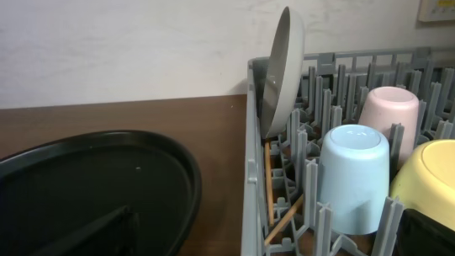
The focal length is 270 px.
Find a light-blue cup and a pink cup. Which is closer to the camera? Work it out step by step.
Light-blue cup: pixel (354, 158), depth ≈ 22.7 cm
Pink cup: pixel (391, 104), depth ≈ 30.9 cm
Compare the depths: 22.7 < 30.9
Closer: light-blue cup
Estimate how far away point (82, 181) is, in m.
0.380
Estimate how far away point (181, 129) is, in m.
0.499
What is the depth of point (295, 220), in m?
0.286
